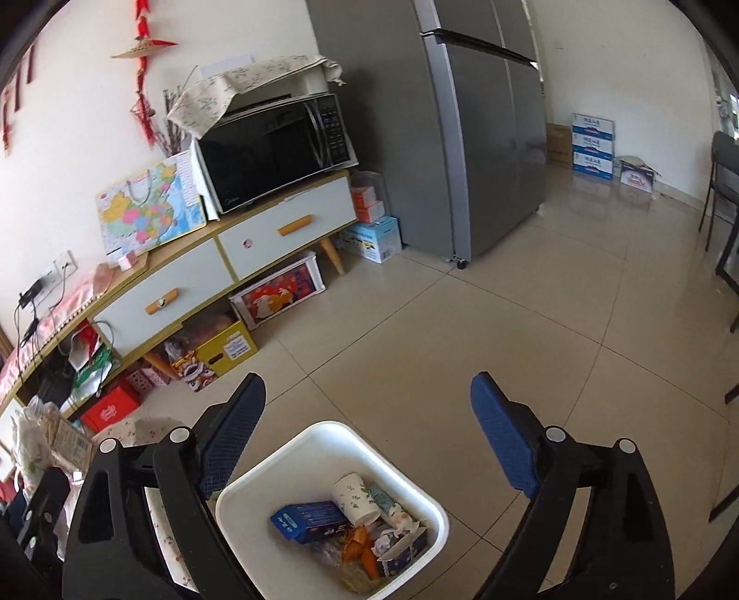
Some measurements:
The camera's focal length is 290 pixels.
How far does the surface at [469, 278] lie from the point of view of this shot? Answer in centimetres.
=> 94.6 cm
How far does the surface at [330, 161] lie from the point of view of this shot? Answer in centimetres.
=> 82.1 cm
How far does the surface at [547, 289] lie from the point of view of this shot? Answer in centimetres.
=> 81.1 cm
